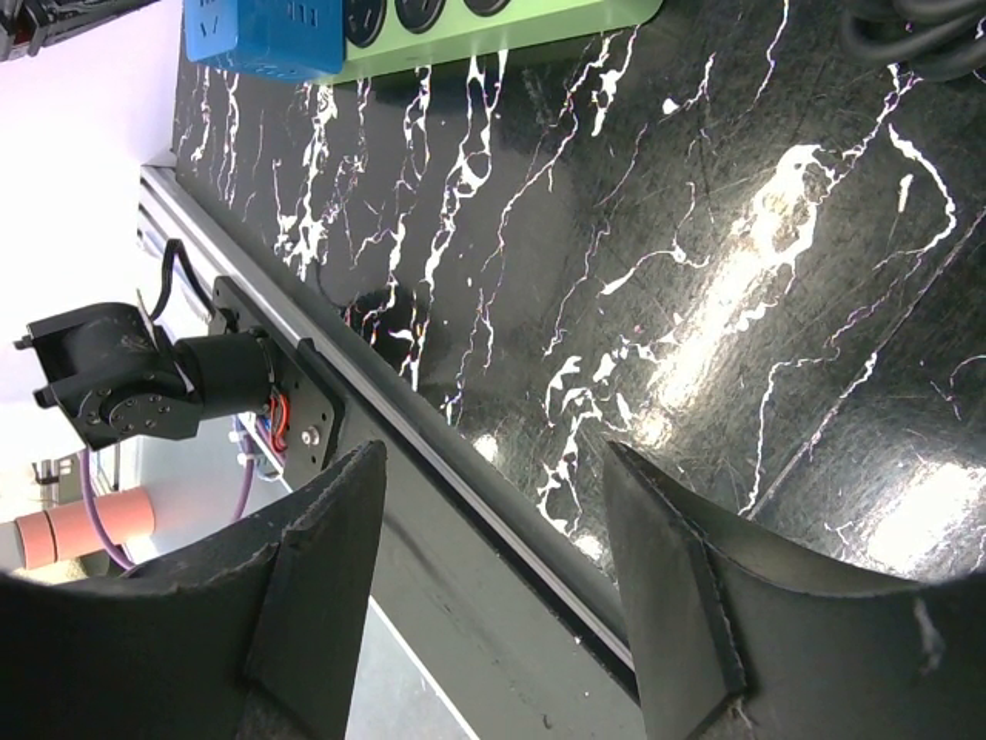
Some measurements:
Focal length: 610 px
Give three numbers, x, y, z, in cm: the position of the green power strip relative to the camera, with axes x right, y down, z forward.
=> -2.0, -15.5, 26.9
